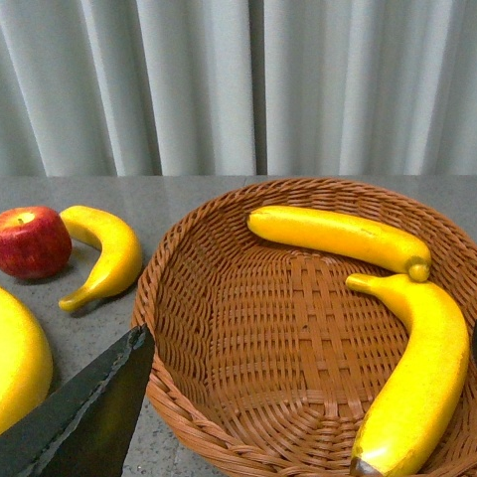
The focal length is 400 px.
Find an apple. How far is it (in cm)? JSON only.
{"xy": [28, 238], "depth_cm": 36.0}
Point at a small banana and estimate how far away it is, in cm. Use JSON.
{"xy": [375, 242], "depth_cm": 35.3}
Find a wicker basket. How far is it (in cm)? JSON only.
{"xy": [273, 362], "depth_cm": 28.4}
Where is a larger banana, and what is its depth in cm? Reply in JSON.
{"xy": [13, 382], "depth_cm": 23.3}
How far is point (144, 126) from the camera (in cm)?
64.3
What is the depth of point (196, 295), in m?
0.325
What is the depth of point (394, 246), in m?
0.340
